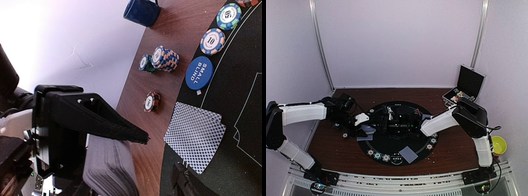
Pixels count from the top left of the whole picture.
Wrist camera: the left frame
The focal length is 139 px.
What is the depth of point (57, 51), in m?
0.440
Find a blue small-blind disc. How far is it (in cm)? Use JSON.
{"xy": [200, 73], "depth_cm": 16.8}
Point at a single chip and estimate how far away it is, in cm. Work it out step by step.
Location: (152, 101)
Edges: (149, 112), (155, 92)
Size in pixels = √((155 - 149)² + (112 - 92)²) = 21 px
Real size ≈ 4.0 cm
Distance = focal length · real size / size in pixels = 139 · 4.0 / 21 = 26.5 cm
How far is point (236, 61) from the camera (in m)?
0.121
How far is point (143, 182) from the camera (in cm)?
22.6
